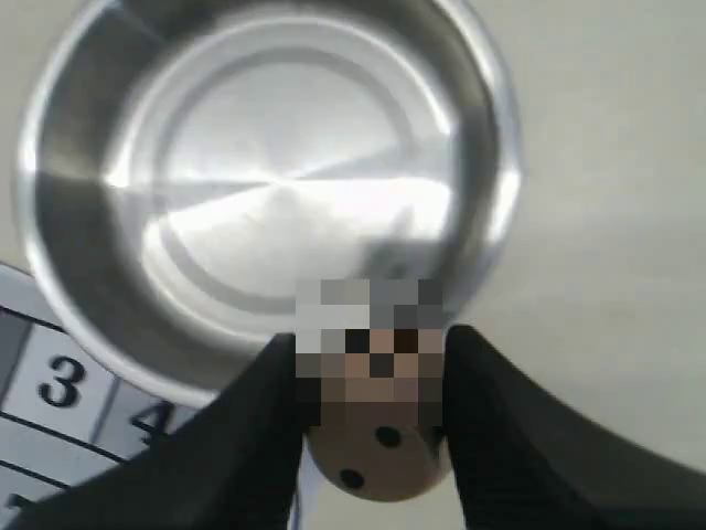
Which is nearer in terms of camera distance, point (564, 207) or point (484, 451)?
point (484, 451)

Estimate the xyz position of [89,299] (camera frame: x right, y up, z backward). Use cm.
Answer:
(-9.8, -2.1, -20.6)

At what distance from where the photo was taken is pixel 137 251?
0.768 ft

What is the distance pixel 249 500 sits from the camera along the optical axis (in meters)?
0.071

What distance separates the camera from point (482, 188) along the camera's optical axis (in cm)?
20.6

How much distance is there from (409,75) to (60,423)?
0.211m

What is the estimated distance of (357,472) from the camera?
0.121 meters

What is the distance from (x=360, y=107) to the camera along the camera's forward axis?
234mm

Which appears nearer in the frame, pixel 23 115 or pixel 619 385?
pixel 23 115

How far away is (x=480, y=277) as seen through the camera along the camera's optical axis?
19.9 cm

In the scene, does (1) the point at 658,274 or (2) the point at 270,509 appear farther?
(1) the point at 658,274

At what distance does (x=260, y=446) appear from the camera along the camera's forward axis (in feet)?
0.258

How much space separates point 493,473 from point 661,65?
0.216m

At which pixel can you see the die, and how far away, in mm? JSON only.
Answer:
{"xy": [381, 465], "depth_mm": 118}

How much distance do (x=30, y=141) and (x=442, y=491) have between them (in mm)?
215

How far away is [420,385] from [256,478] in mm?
46

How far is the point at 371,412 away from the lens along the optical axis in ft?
0.366

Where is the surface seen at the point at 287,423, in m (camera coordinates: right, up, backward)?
(-0.012, -0.032, -0.099)
